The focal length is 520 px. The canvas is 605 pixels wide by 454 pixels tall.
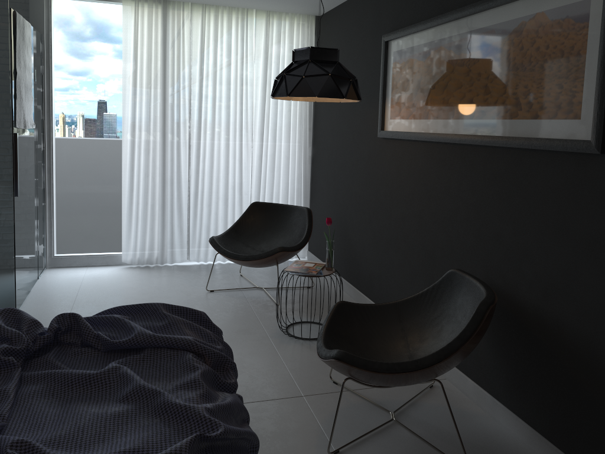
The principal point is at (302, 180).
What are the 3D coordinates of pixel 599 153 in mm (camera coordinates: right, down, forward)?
(1133, -101, 1988)

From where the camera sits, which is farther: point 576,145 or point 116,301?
point 116,301

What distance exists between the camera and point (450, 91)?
2945 mm

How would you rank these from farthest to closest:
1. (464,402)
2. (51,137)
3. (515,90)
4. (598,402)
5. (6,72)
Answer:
(51,137) > (6,72) > (464,402) > (515,90) > (598,402)

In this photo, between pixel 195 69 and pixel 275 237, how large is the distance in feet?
5.81

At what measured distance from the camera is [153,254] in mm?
5007

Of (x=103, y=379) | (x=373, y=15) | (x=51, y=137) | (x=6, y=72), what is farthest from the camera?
(x=51, y=137)

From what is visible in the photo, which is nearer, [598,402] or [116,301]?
[598,402]

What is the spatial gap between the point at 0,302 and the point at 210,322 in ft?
7.40

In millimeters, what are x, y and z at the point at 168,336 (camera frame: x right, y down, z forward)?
(-478, 556, 1865)

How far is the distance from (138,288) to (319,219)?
5.91ft

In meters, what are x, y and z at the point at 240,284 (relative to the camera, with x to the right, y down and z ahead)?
(-0.54, 0.91, 4.55)

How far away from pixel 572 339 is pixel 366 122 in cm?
232

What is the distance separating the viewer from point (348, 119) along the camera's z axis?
14.5ft

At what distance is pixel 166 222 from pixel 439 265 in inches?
115

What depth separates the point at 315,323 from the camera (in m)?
3.71

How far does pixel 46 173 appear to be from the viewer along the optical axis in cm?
471

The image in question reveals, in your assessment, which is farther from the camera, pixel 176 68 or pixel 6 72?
pixel 176 68

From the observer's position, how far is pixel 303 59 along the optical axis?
329 centimetres

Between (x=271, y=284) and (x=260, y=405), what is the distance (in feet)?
6.51

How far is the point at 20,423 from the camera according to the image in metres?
1.52

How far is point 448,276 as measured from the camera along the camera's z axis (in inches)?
107

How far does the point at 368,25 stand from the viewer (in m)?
4.03
